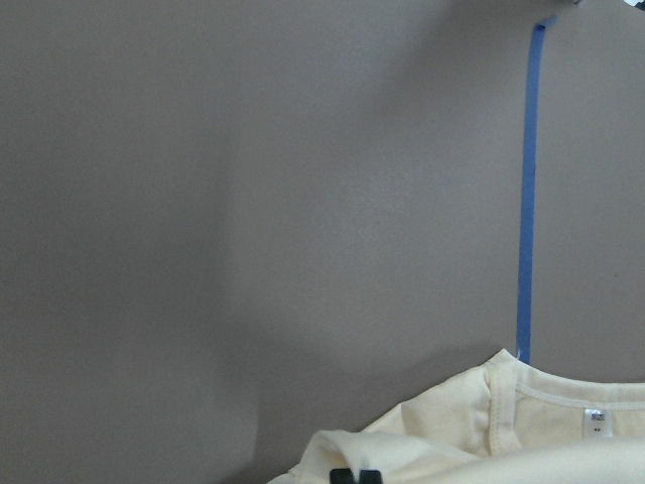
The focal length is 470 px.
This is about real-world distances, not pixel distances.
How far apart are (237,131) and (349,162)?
0.060 metres

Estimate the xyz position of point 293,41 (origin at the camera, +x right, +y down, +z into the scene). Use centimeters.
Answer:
(-1.6, -10.9, 25.1)

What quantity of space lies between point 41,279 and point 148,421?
2.89 inches

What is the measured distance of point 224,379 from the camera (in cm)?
21.0

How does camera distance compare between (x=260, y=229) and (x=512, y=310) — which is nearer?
(x=260, y=229)

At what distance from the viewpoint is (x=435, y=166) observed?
26.9cm

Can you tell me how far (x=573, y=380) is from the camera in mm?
274

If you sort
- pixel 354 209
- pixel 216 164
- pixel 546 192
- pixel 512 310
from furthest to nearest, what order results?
pixel 546 192
pixel 512 310
pixel 354 209
pixel 216 164

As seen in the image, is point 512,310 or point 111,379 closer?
point 111,379

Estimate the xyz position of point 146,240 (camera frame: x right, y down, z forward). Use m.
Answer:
(-0.079, -0.002, 0.209)

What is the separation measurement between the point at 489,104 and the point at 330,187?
12.3cm

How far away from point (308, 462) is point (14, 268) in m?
0.148

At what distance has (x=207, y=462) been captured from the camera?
0.661 feet

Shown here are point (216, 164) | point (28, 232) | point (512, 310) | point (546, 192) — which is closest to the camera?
point (28, 232)

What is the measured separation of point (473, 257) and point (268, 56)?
0.514 feet

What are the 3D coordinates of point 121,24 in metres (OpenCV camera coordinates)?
(-0.096, -0.104, 0.222)

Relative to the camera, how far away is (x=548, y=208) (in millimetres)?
293

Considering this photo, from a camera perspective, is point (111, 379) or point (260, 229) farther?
point (260, 229)

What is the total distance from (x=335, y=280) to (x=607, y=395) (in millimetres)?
185

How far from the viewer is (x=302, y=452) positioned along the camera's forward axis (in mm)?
216

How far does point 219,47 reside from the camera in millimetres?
236

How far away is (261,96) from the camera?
9.44 inches

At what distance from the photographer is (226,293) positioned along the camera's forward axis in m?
0.217
